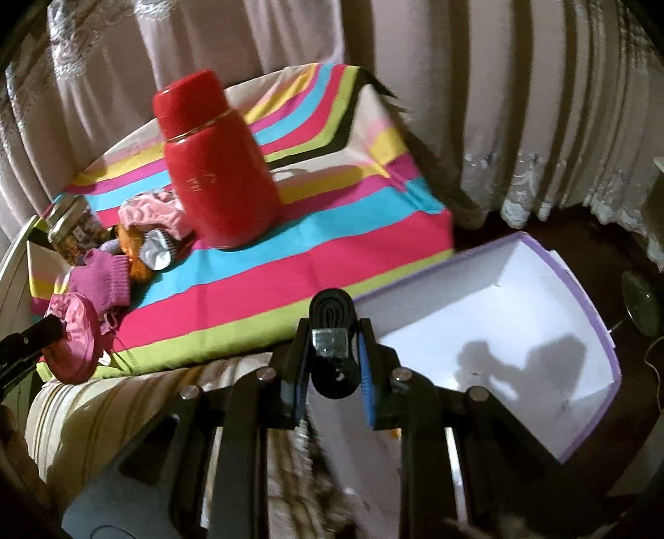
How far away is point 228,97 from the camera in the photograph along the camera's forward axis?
1.730 ft

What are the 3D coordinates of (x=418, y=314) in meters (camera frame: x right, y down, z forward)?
(0.110, 0.073, 0.320)

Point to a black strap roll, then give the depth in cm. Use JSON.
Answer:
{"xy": [332, 307], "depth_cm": 11.0}

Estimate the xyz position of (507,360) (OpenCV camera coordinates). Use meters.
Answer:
(0.234, 0.138, 0.271)

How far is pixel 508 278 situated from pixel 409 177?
0.702 ft

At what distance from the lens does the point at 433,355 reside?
0.982 ft

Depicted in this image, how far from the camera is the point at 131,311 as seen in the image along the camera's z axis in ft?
0.939

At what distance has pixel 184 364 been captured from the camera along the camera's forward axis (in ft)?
0.787

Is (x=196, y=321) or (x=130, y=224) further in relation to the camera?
(x=130, y=224)

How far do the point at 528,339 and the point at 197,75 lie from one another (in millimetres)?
534

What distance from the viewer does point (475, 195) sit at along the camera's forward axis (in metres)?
0.832

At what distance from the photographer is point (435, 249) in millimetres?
281

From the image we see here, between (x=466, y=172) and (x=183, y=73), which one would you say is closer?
(x=183, y=73)

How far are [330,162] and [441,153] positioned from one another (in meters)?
0.440

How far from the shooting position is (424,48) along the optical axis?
1.373 ft

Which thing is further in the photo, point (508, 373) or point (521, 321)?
point (521, 321)

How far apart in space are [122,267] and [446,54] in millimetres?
812

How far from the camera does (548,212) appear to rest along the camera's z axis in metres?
0.889
